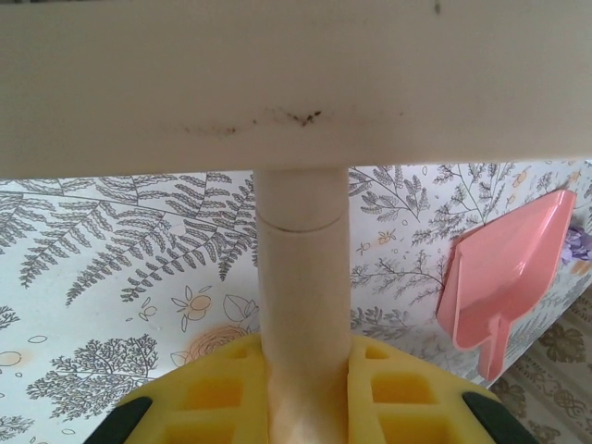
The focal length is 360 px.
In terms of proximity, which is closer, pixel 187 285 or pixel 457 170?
pixel 187 285

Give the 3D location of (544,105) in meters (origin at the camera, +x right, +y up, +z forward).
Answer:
(0.037, 0.018, 0.054)

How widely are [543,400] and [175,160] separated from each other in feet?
2.576

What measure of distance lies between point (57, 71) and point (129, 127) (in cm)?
1.2

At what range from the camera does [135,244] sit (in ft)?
0.493

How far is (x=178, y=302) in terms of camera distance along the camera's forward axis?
17.9 cm

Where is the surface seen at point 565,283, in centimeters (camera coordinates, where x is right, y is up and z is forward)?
(37.3, -8.5, 49.8)

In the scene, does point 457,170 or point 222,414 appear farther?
point 457,170

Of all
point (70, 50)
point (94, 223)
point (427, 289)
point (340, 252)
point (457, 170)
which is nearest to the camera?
point (70, 50)

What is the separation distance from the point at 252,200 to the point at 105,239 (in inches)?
2.48

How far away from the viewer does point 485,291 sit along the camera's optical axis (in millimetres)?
363

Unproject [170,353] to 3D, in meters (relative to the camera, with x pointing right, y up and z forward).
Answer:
(-0.071, -0.072, 0.197)

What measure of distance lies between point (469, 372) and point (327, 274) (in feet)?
1.787

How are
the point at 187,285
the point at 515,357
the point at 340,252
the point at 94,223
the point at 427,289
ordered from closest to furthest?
the point at 340,252
the point at 94,223
the point at 187,285
the point at 427,289
the point at 515,357

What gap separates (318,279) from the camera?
0.066m

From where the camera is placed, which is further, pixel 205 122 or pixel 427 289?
pixel 427 289

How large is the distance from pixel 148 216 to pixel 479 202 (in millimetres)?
229

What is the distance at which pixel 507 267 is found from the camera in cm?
35.8

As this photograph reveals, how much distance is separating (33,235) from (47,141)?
9.9 cm

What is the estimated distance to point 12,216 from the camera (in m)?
0.122

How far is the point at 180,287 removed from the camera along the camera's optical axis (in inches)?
6.88

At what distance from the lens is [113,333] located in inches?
6.70

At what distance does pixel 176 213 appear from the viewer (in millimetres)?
151
